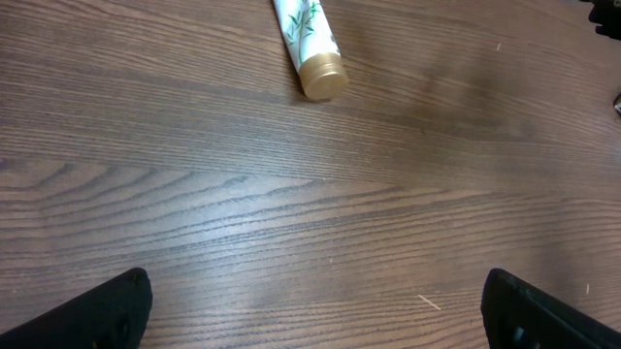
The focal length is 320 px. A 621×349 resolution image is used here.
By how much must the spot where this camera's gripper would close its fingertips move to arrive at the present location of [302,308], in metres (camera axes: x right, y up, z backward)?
(-0.008, -0.090, -0.196)

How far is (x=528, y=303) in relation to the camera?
0.07 m

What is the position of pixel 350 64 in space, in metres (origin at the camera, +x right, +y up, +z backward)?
(0.047, 0.136, -0.385)

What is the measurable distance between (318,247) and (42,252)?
22.1 cm

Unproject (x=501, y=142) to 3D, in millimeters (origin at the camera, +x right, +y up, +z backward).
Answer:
(276, 48, -458)

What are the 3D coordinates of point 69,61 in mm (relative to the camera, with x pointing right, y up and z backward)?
(-207, 97, -266)

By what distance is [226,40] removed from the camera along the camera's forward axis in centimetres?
32.8

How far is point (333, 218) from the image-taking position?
32.5cm

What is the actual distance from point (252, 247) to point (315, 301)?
79 mm

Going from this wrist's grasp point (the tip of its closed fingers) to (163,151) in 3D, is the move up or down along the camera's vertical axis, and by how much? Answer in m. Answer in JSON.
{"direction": "up", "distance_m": 0.055}

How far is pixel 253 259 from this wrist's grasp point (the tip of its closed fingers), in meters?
0.20

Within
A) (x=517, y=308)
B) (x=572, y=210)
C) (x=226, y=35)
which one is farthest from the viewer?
(x=572, y=210)

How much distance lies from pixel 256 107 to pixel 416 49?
256mm

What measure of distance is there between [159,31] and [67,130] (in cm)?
12.5

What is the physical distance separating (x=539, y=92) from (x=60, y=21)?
2.155 ft

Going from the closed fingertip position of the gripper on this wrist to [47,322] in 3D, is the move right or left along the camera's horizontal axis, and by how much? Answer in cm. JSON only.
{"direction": "left", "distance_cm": 5.4}

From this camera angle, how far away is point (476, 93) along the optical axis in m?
0.46

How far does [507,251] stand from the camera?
40.9cm

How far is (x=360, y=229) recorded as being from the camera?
33.4 cm

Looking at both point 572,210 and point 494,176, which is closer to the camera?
point 494,176

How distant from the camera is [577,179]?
19.98 inches

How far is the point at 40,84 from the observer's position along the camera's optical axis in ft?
0.83

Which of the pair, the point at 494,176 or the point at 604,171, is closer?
the point at 494,176

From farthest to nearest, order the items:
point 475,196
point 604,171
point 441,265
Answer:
point 604,171 > point 475,196 > point 441,265

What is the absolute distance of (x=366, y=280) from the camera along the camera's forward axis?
12.71 inches

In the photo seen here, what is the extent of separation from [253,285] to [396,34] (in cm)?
36.8

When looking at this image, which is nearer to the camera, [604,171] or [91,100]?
[91,100]
